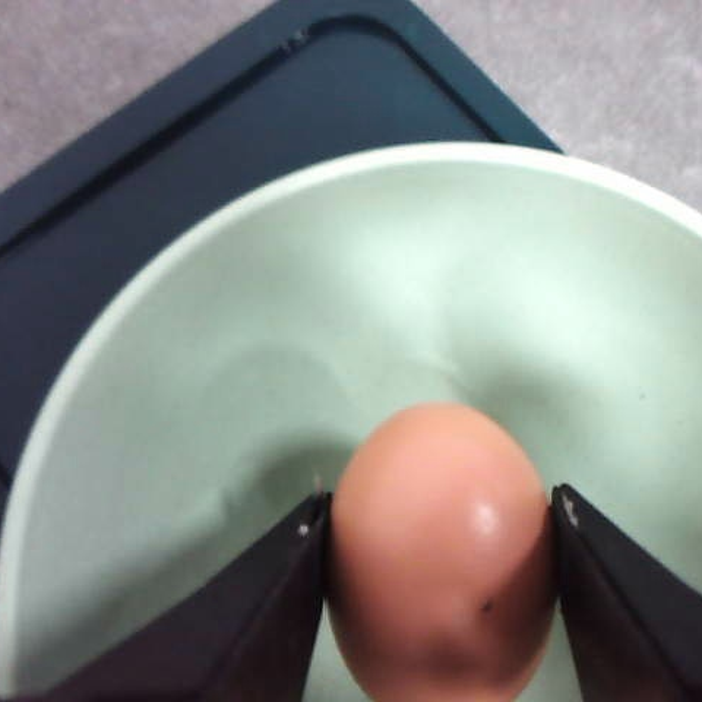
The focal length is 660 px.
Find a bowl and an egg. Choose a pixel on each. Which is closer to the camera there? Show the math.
Bowl: pixel (531, 285), depth ≈ 13.4 cm
Egg: pixel (439, 555), depth ≈ 10.0 cm
Depths: 10.0 < 13.4
Answer: egg
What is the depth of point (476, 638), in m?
0.099
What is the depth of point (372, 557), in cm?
10.4
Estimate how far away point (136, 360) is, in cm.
10.9
